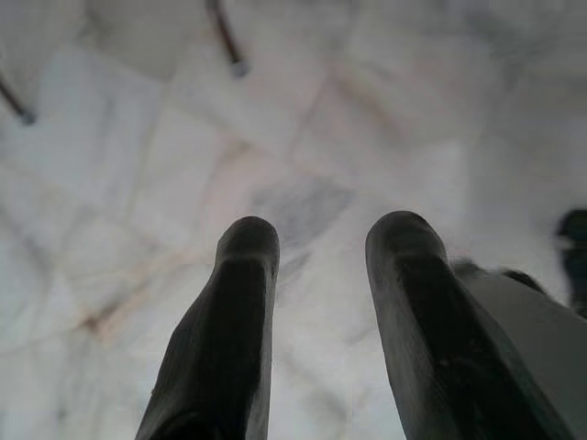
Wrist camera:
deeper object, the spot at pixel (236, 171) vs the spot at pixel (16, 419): spot at pixel (16, 419)
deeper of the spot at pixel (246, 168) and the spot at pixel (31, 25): spot at pixel (31, 25)
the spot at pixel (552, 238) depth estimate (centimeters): 58
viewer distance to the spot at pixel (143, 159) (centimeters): 72
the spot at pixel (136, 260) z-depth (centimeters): 72
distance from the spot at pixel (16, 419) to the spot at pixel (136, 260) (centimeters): 47
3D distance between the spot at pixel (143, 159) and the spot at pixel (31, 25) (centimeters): 45
